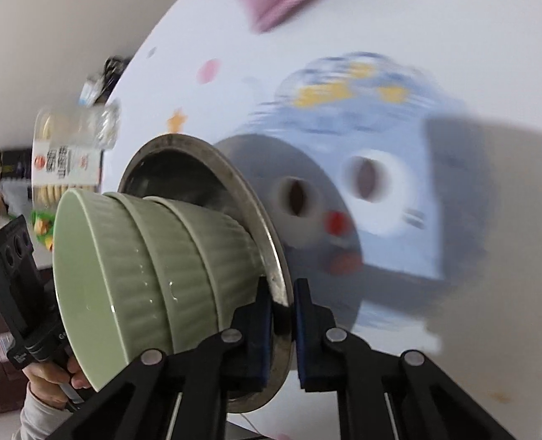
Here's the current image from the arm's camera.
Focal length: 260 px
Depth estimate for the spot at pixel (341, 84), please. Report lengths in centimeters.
13.1cm
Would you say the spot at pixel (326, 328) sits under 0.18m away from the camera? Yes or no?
Yes
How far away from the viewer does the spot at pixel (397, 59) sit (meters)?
0.108m
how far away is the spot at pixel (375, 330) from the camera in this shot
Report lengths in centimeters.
13.5cm
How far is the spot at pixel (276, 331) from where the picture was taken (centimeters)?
10.2cm
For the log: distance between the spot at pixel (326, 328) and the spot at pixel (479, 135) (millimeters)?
114mm
